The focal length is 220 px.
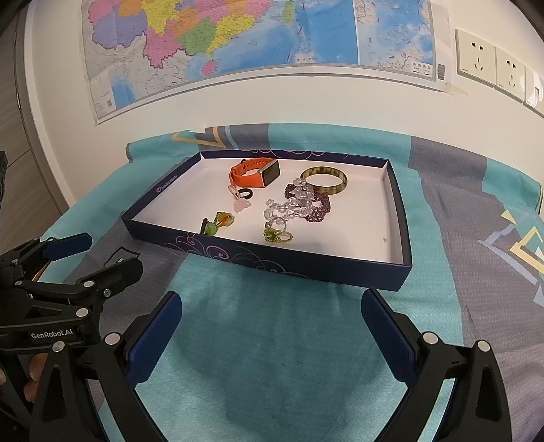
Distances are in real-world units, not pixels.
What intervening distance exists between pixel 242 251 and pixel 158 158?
0.44m

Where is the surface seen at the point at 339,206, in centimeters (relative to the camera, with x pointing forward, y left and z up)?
(23.9, -7.5, 1.7)

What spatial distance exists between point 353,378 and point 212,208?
228mm

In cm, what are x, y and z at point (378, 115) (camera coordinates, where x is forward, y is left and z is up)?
(31.4, -17.9, 18.0)

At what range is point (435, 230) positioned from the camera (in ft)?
0.62

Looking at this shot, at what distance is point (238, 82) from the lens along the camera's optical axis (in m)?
0.36

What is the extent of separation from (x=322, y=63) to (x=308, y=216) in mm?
269

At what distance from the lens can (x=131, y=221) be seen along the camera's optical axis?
0.21 metres

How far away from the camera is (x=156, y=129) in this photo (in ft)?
1.58

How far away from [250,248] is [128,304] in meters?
0.13

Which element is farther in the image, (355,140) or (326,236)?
(355,140)

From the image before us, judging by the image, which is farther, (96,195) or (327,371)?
(96,195)

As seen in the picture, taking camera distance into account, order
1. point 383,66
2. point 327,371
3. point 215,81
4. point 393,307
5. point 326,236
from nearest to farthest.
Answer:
1. point 327,371
2. point 393,307
3. point 326,236
4. point 383,66
5. point 215,81

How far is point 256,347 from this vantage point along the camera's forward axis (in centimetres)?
13.2

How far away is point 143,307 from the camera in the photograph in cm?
16.1

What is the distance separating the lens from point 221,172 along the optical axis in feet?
1.10

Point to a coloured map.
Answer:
[233,32]

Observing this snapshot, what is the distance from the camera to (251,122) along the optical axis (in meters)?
0.40
